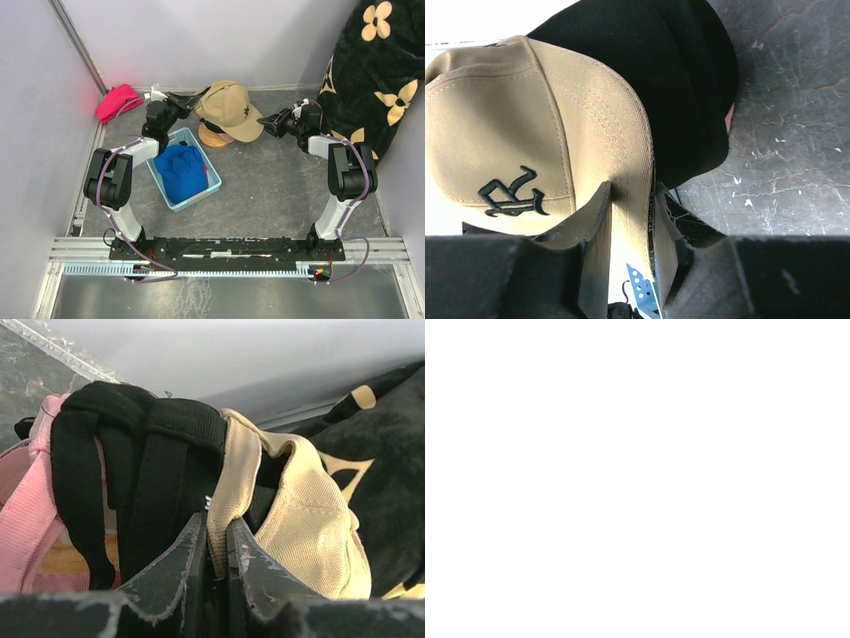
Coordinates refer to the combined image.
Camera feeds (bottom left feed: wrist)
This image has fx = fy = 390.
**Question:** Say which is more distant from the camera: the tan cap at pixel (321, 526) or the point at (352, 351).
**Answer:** point at (352, 351)

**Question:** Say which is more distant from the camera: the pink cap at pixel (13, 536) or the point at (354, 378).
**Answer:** point at (354, 378)

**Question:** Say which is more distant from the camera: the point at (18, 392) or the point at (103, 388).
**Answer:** point at (18, 392)

